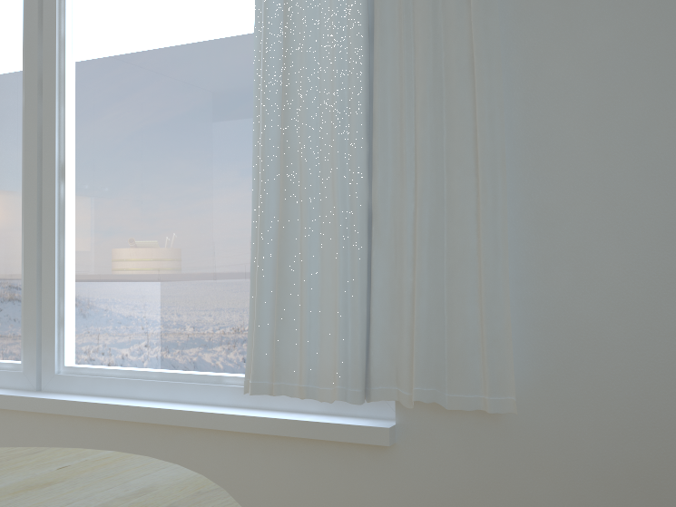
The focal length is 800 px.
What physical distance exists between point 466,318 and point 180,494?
1.28 meters

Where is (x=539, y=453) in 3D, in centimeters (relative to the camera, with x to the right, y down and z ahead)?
(50, 50, 206)

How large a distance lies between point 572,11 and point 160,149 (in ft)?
4.48

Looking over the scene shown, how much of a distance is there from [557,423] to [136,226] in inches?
58.5

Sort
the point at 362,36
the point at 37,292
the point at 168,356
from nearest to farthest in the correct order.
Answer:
the point at 362,36
the point at 168,356
the point at 37,292

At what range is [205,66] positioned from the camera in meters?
2.59

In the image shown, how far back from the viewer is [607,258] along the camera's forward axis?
200cm

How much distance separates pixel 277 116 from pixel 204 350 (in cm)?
80

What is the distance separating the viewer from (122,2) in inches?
108

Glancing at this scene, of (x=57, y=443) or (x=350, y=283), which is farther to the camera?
(x=57, y=443)

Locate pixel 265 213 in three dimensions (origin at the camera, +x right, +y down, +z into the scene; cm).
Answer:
(-21, -11, 229)

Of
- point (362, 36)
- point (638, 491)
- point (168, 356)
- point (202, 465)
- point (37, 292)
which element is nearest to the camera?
point (638, 491)

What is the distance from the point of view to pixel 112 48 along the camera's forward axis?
108 inches

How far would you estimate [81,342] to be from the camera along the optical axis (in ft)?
9.15

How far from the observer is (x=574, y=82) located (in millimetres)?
2032

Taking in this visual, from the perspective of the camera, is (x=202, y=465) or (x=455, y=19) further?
(x=202, y=465)

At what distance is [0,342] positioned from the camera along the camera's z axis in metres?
2.95

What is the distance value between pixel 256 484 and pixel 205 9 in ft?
4.96

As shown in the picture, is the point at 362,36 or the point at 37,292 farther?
the point at 37,292

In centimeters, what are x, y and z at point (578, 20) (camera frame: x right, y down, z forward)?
(60, -58, 203)

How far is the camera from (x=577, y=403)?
2.03m

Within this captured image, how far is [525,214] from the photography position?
2078 millimetres

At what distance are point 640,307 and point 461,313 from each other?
1.38 ft
